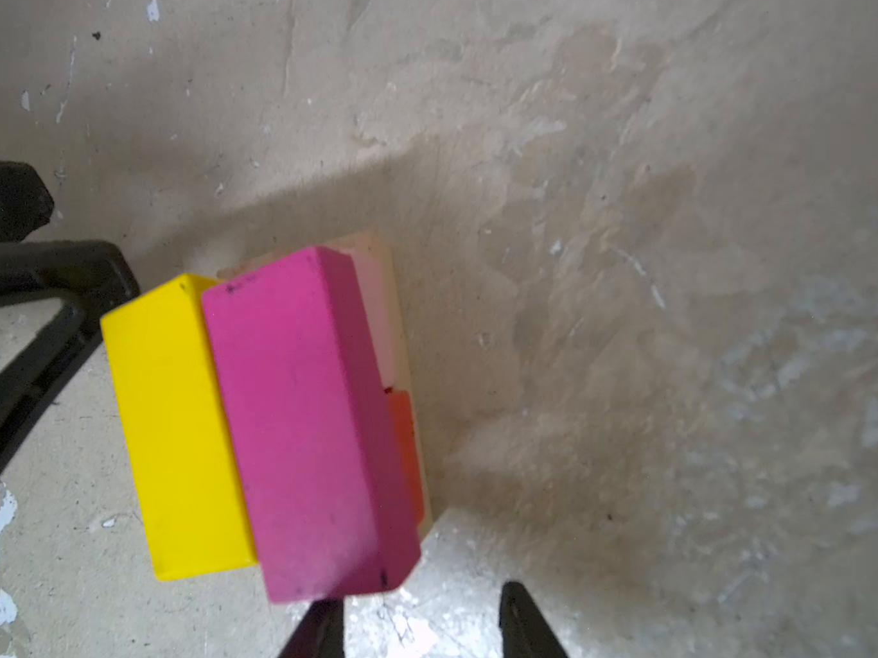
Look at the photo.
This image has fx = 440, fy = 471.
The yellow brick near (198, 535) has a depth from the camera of 4 inches.
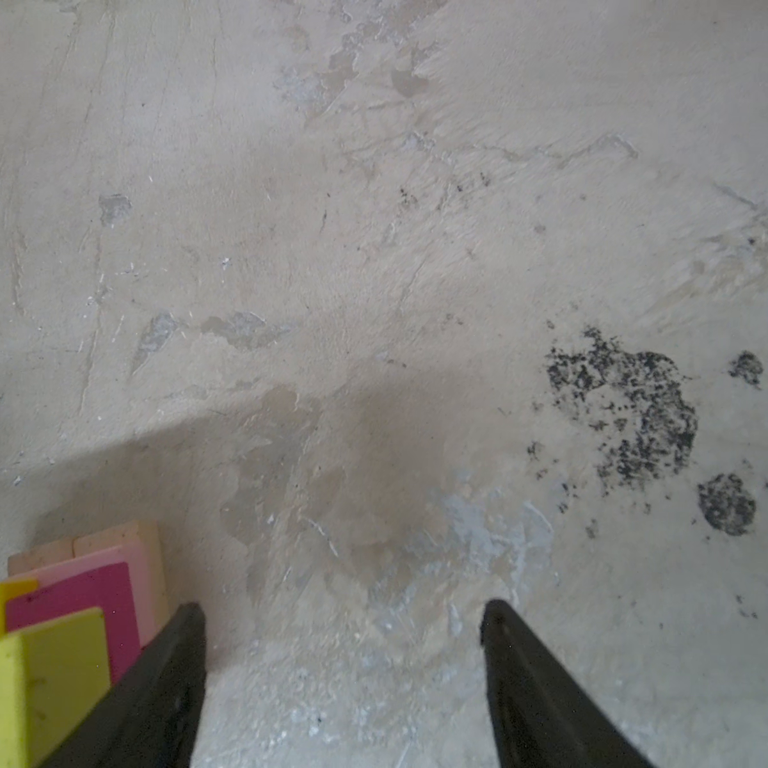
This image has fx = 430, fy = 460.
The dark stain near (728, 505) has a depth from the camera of 6 inches.
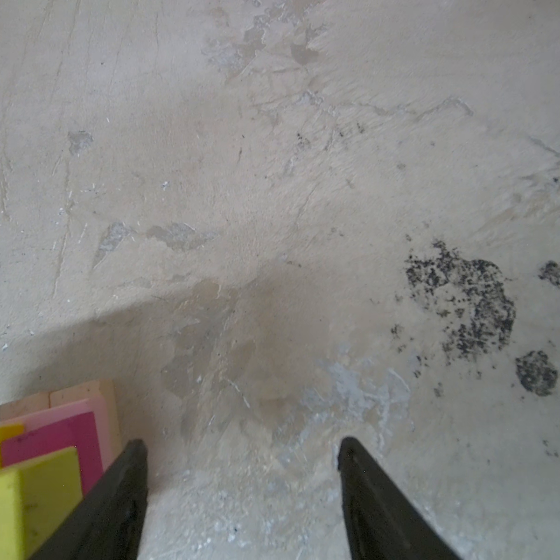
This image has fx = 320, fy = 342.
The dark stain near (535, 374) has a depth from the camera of 6 inches.
